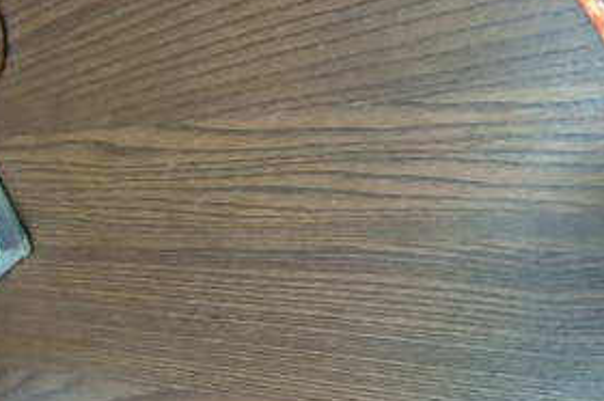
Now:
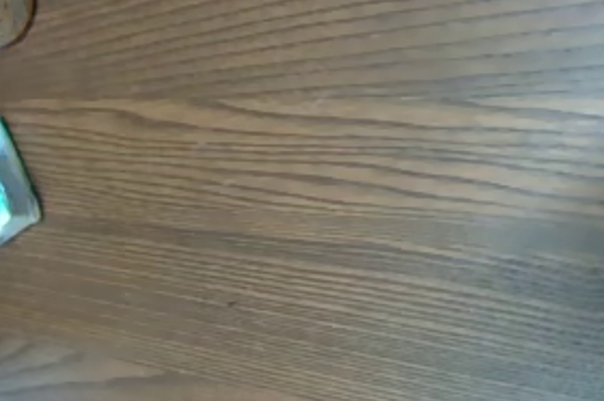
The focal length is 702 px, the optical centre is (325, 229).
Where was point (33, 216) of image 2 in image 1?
[23, 249]
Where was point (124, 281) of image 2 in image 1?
[113, 304]
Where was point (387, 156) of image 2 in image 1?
[344, 161]
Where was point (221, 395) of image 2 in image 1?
out of view
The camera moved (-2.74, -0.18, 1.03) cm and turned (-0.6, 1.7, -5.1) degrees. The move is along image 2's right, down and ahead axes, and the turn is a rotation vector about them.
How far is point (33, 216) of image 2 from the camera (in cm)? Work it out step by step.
Same point in image 1: (23, 249)
Lens distortion: small
Corrected for the turn = (23, 249) rotated by (0.6, -1.7, 5.1) degrees = (-2, 214)
Parallax in x = -2 - 33 = -35 px
Pixels from centre = -2 - 325 = -327 px
Depth = (focal length * move right - pixels from centre * move ahead) / parallax = (702 * (-2.74) - (-327) * 1.03) / (-35) = (-1923.48 - (-336.81)) / (-35) = -1586.67 / (-35) = 45.3 cm
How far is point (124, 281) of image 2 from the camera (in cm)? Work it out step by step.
Same point in image 1: (113, 304)
Lens distortion: small
Corrected for the turn = (113, 304) rotated by (0.6, -1.7, 5.1) degrees = (85, 277)
Parallax in x = 85 - 124 = -39 px
Pixels from centre = 85 - 325 = -240 px
Depth = (focal length * move right - pixels from centre * move ahead) / parallax = (702 * (-2.74) - (-240) * 1.03) / (-39) = (-1923.48 - (-247.2)) / (-39) = -1676.28 / (-39) = 43.0 cm
